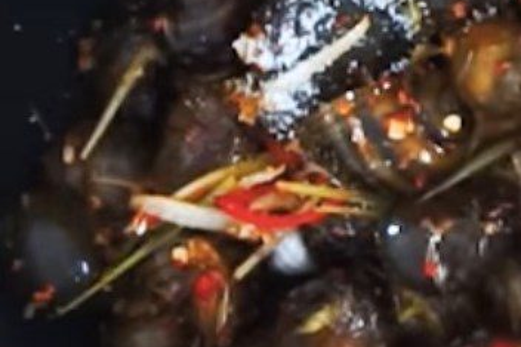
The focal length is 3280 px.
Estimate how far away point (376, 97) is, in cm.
72.3
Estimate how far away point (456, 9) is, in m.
0.73
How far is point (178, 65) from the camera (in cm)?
75.1
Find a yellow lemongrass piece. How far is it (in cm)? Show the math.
Location: (120, 97)
Opposite edges: (82, 160), (151, 46)
Size in pixels = sqrt((151 - 82)**2 + (160 - 46)**2) = 133 px
Actual size ~ 3.0 cm
Depth = focal length * actual size / size in pixels = 3280 * 3.0 / 133 = 74.0 cm
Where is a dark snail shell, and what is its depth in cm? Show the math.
Location: (394, 131)
Opposite edges: (304, 141), (471, 120)
Size in pixels = sqrt((471 - 304)**2 + (141 - 120)**2) = 168 px
Actual size ~ 3.7 cm
Depth = focal length * actual size / size in pixels = 3280 * 3.7 / 168 = 72.2 cm
